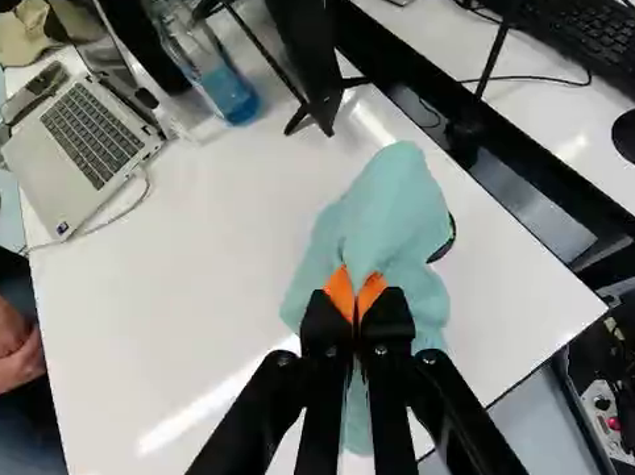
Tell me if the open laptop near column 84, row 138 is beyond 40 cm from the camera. Yes.
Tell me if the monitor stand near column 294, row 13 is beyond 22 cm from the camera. Yes.
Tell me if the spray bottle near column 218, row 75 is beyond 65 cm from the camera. No.
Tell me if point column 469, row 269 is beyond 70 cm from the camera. No.
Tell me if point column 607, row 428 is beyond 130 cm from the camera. No.
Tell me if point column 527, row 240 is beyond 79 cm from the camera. No.
